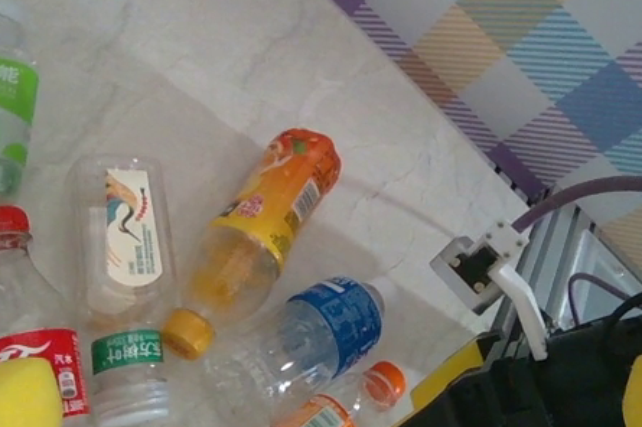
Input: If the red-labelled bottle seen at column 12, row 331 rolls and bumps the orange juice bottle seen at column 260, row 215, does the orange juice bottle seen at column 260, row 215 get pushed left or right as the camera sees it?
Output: Right.
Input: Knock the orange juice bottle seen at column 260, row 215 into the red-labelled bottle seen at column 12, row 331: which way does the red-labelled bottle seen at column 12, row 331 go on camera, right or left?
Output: Left.
